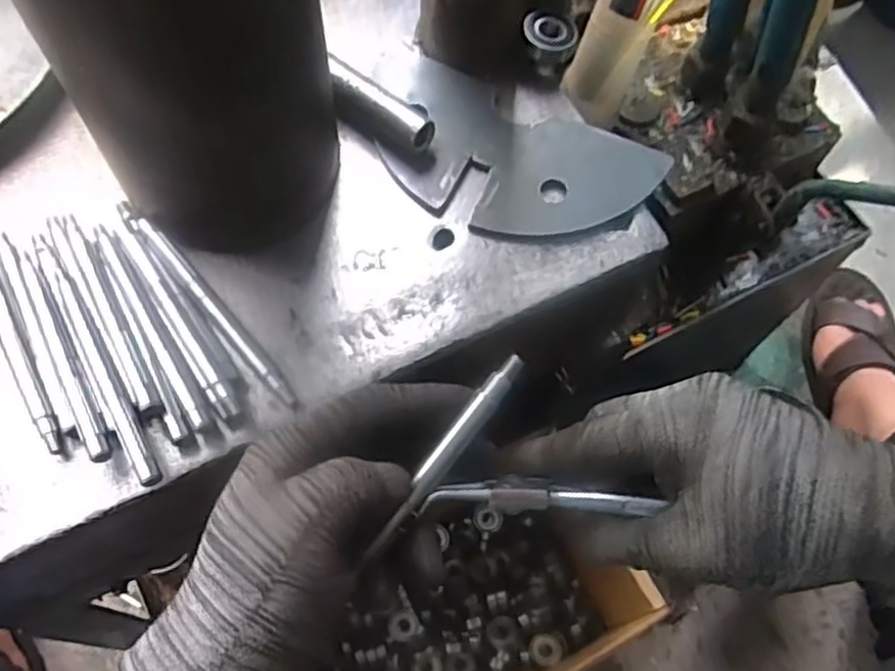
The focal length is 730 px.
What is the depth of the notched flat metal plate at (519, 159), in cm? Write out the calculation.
Opposite edges: (373, 74), (653, 193)
Actual span ≈ 18.4 cm
Span in pixels = √((653 - 373)² + (193 - 74)²) = 304 px
Depth = focal length · actual span / span in pixels = 730 · 18.4 / 304 = 44.2 cm
